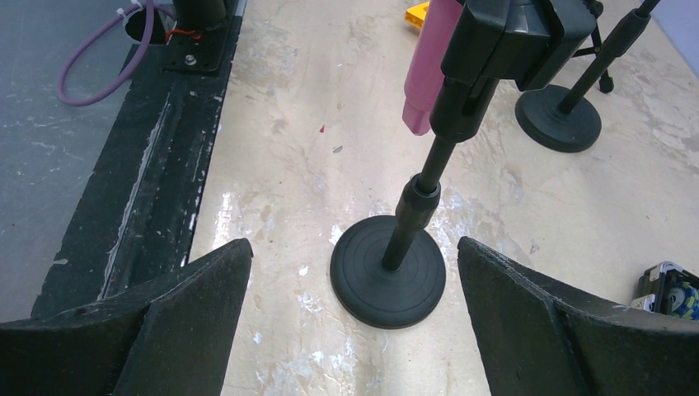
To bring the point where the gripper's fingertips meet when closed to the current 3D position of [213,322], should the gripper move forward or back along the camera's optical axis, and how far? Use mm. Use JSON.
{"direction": "back", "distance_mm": 40}

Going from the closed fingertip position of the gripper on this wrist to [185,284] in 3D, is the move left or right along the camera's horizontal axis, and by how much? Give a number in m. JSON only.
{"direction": "left", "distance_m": 0.043}

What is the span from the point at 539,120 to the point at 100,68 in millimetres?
552

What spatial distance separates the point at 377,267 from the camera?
1.094 ft

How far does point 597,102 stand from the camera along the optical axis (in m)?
0.501

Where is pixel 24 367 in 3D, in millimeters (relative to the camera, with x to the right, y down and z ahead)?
(-44, 22, 47)

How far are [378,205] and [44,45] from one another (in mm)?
469

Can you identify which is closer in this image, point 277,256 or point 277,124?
point 277,256

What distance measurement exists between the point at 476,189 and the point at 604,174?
0.172m

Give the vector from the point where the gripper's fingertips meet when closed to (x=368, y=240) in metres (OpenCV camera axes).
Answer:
(0.013, 0.010, 0.201)

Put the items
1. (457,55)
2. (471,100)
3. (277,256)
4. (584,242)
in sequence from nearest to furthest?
1. (457,55)
2. (471,100)
3. (277,256)
4. (584,242)

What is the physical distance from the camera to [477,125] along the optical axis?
0.530ft

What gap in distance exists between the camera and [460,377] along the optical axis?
304 mm

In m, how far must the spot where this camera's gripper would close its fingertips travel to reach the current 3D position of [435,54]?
0.116

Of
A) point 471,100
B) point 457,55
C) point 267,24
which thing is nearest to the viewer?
point 457,55

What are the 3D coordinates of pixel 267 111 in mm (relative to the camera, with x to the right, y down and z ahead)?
(-108, -111, 436)

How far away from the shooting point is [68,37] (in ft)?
1.511

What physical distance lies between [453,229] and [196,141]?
0.981ft

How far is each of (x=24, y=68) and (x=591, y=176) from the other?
27.42 inches

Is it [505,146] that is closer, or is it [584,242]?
[584,242]

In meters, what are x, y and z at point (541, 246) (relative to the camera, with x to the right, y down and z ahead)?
(0.195, 0.046, 0.376)

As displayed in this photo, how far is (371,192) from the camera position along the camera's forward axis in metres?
0.390

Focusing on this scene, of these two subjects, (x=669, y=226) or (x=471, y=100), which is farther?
(x=669, y=226)

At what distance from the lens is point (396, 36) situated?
53.5 centimetres

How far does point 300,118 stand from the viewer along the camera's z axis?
0.435 metres

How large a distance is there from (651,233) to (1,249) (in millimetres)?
652

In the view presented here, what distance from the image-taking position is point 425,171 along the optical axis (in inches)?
8.10
